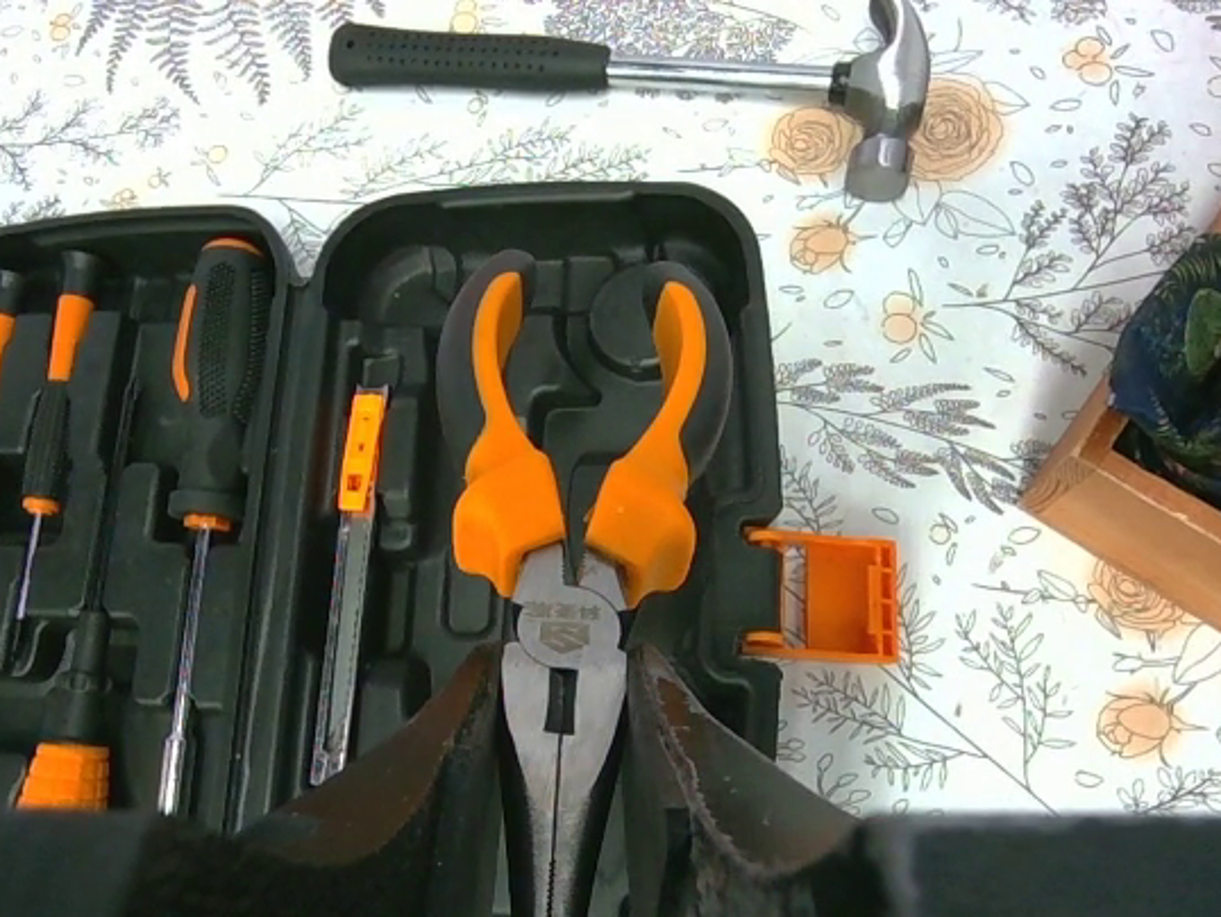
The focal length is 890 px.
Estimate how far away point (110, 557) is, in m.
0.29
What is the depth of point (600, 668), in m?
0.13
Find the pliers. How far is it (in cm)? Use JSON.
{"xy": [563, 659], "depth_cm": 12.9}
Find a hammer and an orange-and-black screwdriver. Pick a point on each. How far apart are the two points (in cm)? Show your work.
Hammer: at (881, 89), depth ≈ 27.9 cm
Orange-and-black screwdriver: at (48, 432), depth ≈ 30.0 cm
Difference in the image plane ≈ 29.6 cm
Depth difference = 30.0 - 27.9 = 2.1 cm
Straight-line distance = sqrt(difference in the image plane^2 + depth difference^2) = sqrt(29.6^2 + 2.1^2) = 29.7 cm
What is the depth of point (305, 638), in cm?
26.6
